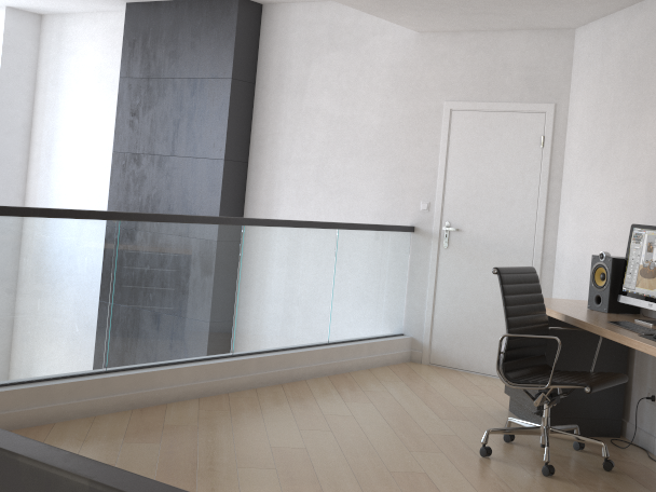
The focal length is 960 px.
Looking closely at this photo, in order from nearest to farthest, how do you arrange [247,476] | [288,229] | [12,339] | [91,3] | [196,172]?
1. [247,476]
2. [12,339]
3. [288,229]
4. [196,172]
5. [91,3]

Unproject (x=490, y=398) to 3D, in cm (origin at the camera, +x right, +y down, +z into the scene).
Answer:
(111, 105, 655)

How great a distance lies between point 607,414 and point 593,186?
1630 millimetres

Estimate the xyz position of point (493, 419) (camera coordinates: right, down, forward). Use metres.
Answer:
(1.03, 1.07, 5.93)

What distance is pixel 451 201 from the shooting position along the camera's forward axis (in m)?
7.61

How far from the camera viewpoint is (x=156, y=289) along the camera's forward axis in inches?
225

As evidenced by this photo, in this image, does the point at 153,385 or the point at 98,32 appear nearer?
the point at 153,385

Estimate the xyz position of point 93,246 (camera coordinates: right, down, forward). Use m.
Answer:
(-1.26, 0.00, 5.32)

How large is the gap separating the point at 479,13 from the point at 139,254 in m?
3.01

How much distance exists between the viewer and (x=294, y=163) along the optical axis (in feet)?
28.3

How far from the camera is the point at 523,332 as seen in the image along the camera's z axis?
199 inches

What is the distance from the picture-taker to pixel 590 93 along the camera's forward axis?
6598 millimetres

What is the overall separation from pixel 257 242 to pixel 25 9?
222 inches

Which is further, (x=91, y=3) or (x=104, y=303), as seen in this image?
(x=91, y=3)

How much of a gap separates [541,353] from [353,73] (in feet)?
12.2

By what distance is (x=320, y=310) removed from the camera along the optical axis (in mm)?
6977

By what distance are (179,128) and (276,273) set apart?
298 cm

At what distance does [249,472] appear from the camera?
4487mm

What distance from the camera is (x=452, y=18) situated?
23.2ft

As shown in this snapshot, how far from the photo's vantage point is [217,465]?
4.56 m

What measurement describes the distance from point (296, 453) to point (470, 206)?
324 centimetres

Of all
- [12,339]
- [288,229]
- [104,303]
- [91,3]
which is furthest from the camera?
[91,3]

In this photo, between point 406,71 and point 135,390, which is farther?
point 406,71
